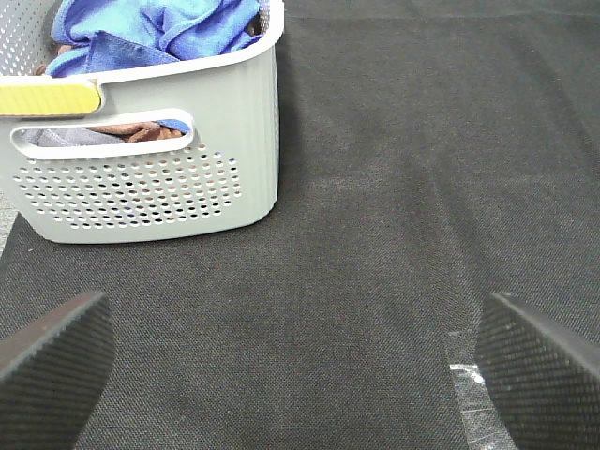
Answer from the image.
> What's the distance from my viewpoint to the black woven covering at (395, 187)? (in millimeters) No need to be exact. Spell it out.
Four hundred seventy-nine millimetres.
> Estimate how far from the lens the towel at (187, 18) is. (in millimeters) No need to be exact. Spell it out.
Four hundred ninety-eight millimetres.
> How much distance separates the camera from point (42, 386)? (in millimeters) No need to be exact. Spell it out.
Eighty-nine millimetres.
